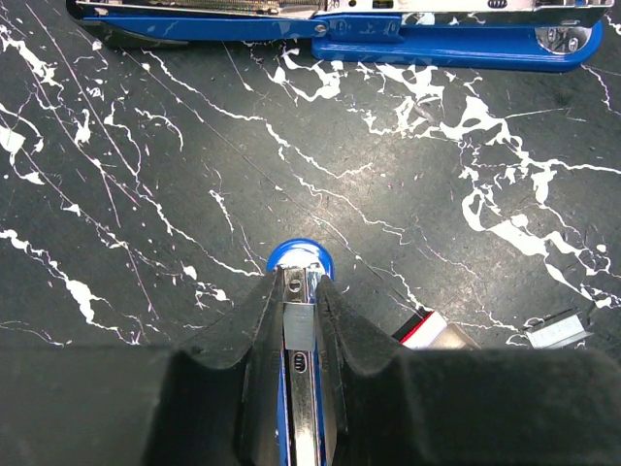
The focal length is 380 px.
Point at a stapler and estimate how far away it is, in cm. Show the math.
Position in the image: (509, 34)
Edges: (93, 35), (602, 35)
Apparent size = 602 - 93 = 509 px
Real size ≈ 28.3 cm
Depth = focal length * real size / apparent size = 380 * 28.3 / 509 = 21.1 cm
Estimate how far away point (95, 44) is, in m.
0.235
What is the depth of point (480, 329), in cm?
20.1
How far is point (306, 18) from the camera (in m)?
0.197
